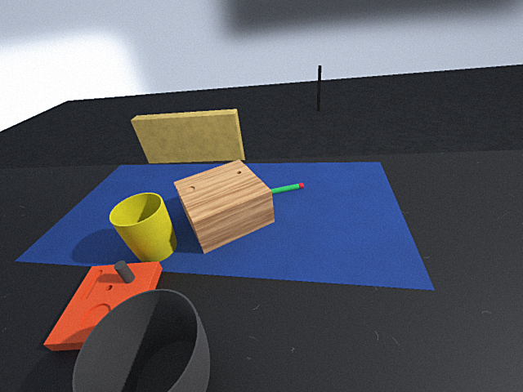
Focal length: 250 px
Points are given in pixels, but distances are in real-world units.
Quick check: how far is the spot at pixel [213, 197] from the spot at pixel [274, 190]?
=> Approximately 136 mm
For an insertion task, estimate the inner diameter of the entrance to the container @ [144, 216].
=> Approximately 68 mm
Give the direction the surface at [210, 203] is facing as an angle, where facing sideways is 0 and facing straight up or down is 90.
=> Approximately 90 degrees
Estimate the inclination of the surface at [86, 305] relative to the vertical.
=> Approximately 89 degrees
